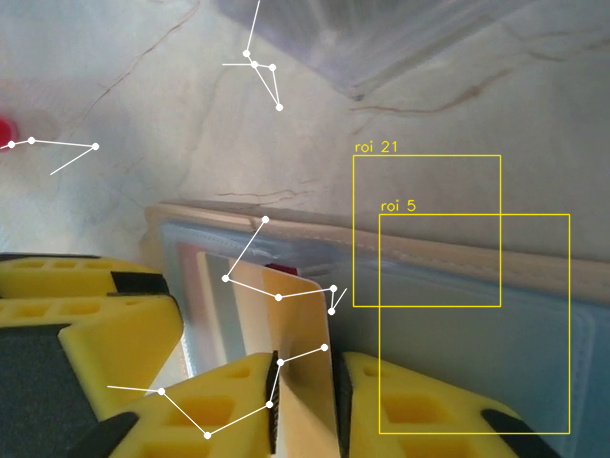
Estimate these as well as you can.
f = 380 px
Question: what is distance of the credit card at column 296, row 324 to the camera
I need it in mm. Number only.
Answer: 95

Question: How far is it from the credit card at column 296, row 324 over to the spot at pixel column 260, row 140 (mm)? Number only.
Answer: 48

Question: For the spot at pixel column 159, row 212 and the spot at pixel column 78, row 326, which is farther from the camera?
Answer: spot at pixel column 159, row 212

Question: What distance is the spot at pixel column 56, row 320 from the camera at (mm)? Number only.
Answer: 98

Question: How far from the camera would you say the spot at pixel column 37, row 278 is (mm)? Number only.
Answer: 136

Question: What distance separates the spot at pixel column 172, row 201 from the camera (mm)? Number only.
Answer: 133

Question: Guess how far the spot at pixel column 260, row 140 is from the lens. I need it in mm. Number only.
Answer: 97

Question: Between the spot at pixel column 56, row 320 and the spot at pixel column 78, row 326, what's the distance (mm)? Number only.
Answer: 7

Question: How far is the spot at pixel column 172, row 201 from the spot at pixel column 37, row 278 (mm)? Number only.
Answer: 58

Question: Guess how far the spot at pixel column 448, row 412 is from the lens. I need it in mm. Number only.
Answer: 65

